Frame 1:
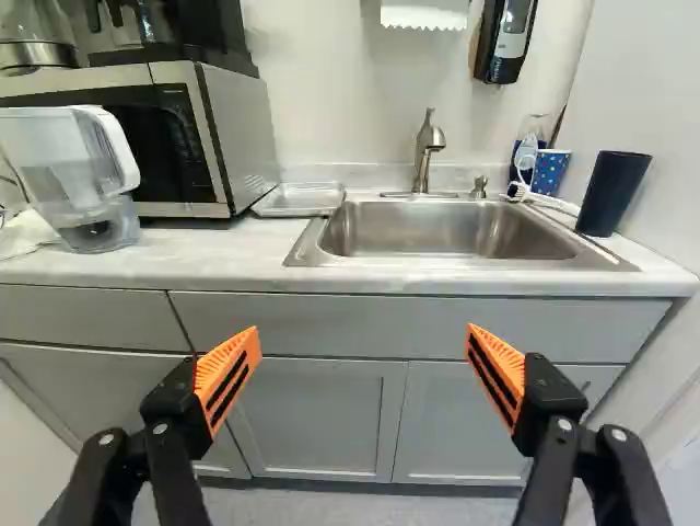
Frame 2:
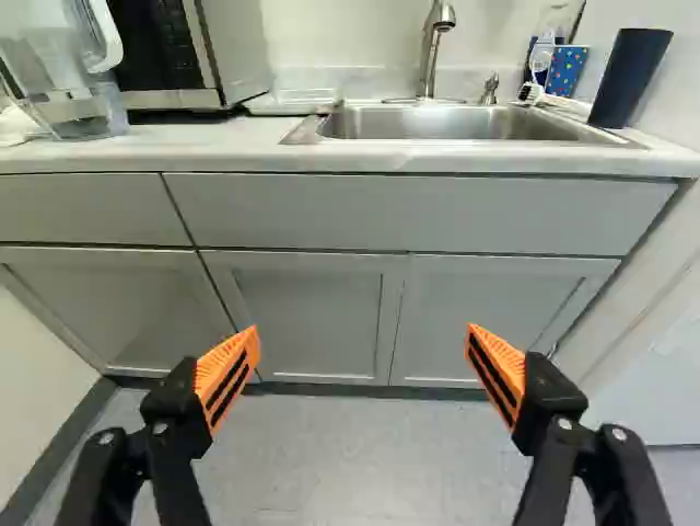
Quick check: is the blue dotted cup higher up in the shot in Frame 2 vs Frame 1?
yes
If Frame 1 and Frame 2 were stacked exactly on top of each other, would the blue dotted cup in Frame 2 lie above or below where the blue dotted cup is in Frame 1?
above
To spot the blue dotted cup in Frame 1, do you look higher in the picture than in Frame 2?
no
